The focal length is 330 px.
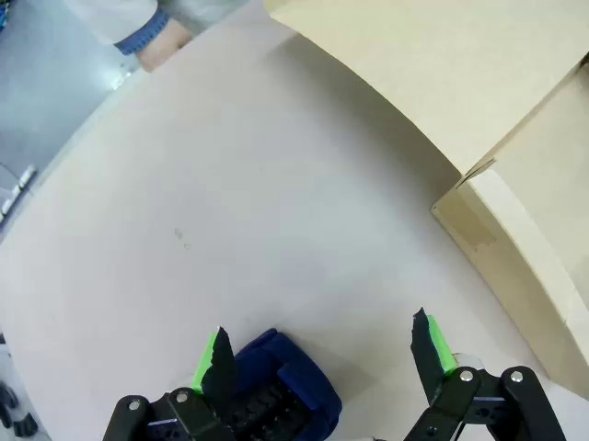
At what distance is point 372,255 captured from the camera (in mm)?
240

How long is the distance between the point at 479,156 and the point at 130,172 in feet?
0.931

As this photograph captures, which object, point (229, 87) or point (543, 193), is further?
point (229, 87)

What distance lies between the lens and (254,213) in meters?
0.259

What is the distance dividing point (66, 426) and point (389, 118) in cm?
46.0

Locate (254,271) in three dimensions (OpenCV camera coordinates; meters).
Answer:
(-0.031, 0.035, 0.253)

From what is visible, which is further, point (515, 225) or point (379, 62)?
point (379, 62)

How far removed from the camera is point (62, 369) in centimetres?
27.1

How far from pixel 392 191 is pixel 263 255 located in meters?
0.109

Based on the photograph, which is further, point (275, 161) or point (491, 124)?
point (275, 161)

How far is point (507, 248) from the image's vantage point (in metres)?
0.153

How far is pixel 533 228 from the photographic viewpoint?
143 millimetres

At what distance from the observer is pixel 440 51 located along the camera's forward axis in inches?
6.72

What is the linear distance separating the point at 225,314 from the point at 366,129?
185mm

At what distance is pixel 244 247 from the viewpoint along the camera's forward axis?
0.842ft

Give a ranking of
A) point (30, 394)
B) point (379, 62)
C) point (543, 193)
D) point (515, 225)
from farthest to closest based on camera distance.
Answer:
point (30, 394) > point (543, 193) > point (379, 62) > point (515, 225)

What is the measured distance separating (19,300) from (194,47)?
0.354 m

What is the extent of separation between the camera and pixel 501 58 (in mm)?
161

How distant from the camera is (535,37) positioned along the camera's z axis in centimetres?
15.9

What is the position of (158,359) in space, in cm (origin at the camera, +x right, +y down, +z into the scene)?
(-11.8, 11.6, 25.5)

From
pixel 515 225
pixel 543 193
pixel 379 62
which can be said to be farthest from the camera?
pixel 543 193

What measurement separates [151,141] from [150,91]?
2.33 inches

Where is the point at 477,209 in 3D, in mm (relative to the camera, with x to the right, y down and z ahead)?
(98, -9, 162)
